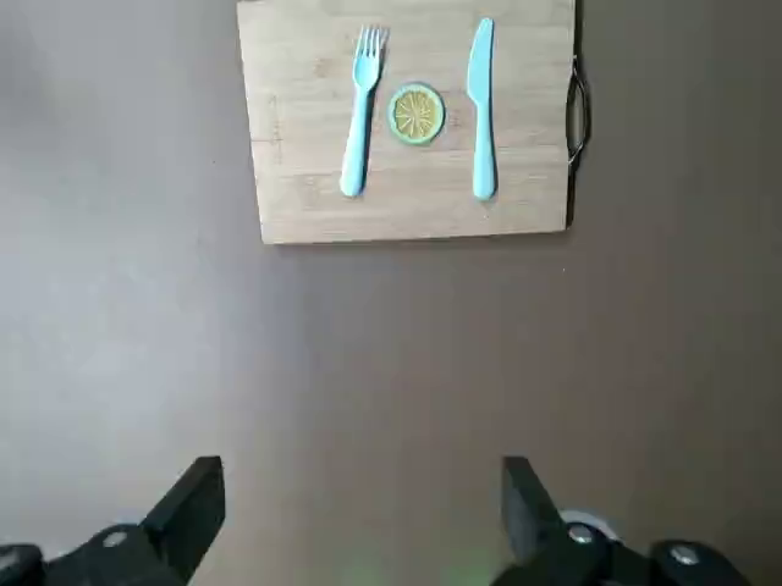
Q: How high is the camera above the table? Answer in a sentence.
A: It's 0.534 m up.
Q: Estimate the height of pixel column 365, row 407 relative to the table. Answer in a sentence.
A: Its height is 0.000 m.
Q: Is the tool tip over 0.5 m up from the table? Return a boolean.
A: false
